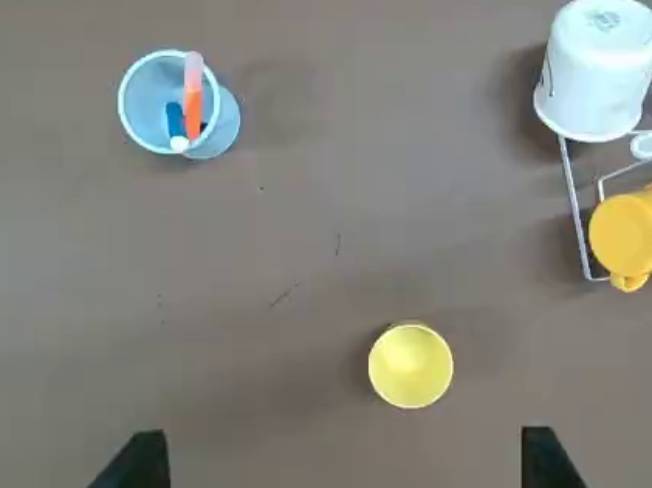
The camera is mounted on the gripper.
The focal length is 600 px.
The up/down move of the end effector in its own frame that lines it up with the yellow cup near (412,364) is 0.13 metres down.
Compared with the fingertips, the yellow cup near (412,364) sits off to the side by 0.04 metres right.
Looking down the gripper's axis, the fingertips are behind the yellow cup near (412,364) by 0.41 metres.
